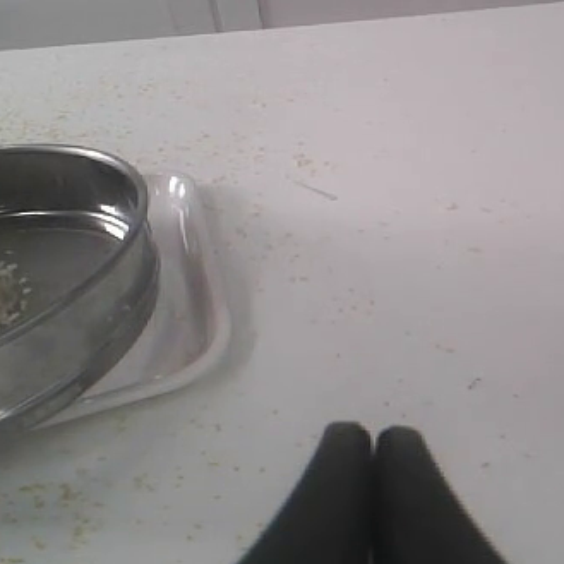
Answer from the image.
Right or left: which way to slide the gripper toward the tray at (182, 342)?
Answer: left
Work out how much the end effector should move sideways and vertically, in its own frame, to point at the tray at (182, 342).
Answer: left: 3.3 inches, down: 3.9 inches
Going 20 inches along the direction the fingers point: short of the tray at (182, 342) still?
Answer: no
